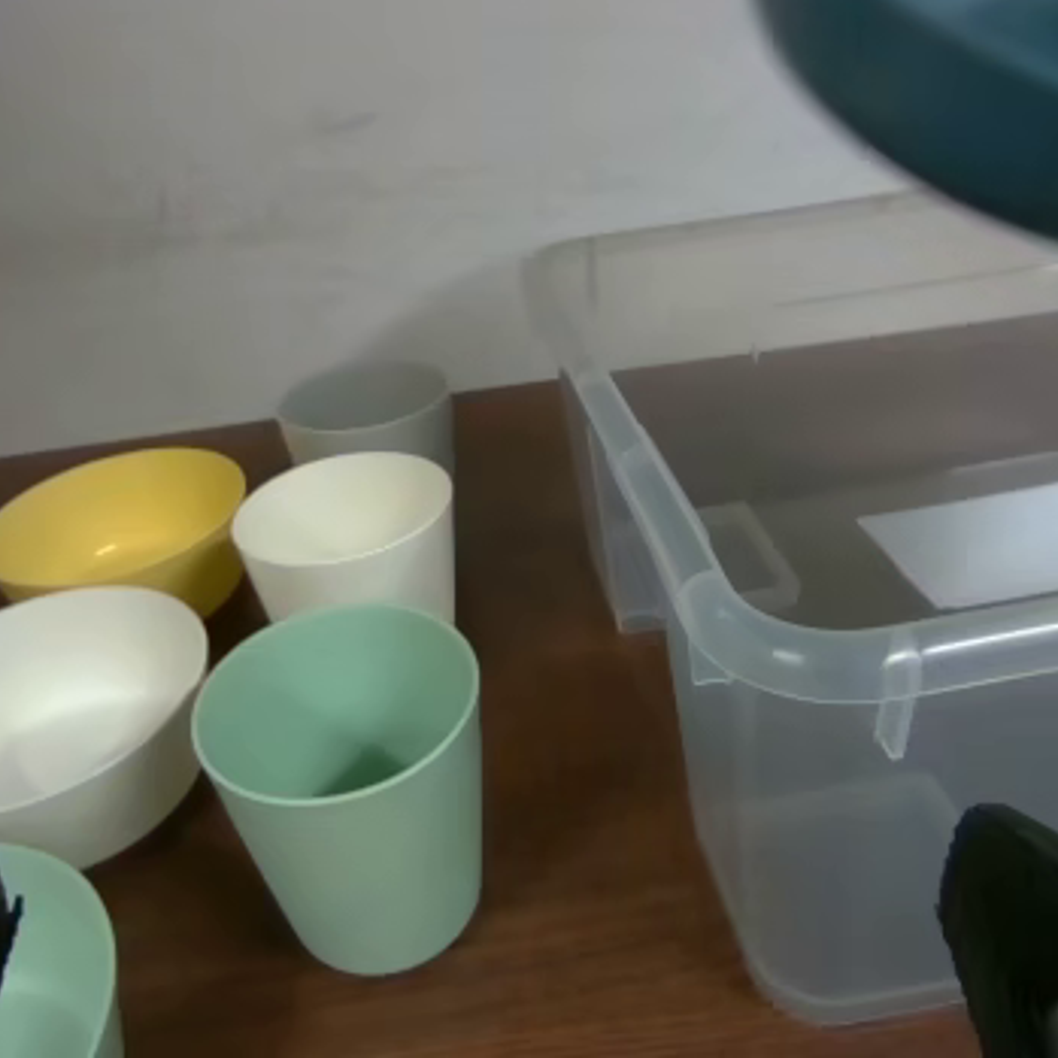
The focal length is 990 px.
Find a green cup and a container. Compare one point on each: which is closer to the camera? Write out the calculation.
Green cup: at (338, 713), depth ≈ 29.5 cm
Container: at (856, 362), depth ≈ 42.7 cm
Compare the depths: 29.5 < 42.7
Answer: green cup
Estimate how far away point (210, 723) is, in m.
0.253
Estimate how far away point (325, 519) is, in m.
0.368
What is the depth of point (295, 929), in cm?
26.9
